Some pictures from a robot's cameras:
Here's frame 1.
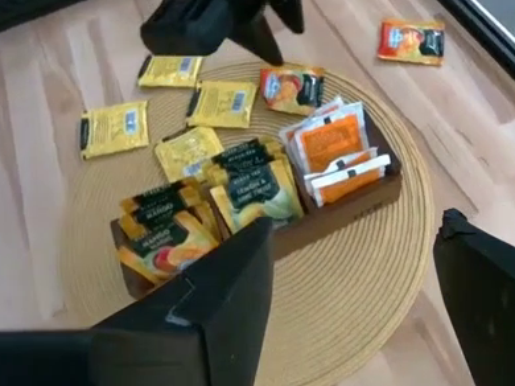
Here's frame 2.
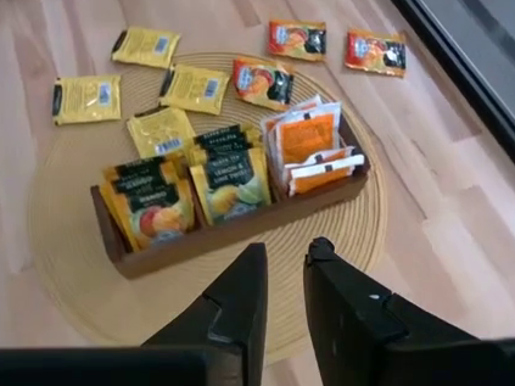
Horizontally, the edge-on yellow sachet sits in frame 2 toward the left.
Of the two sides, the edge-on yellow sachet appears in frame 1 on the left.
